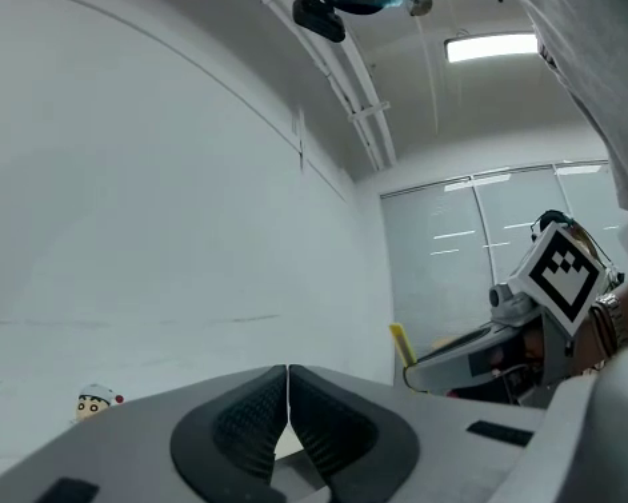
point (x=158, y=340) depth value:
41.4 cm.
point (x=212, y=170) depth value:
68.8 cm.
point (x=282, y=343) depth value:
86.4 cm.
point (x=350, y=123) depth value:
263.3 cm.
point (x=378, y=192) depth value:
245.0 cm.
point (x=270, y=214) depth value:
95.8 cm.
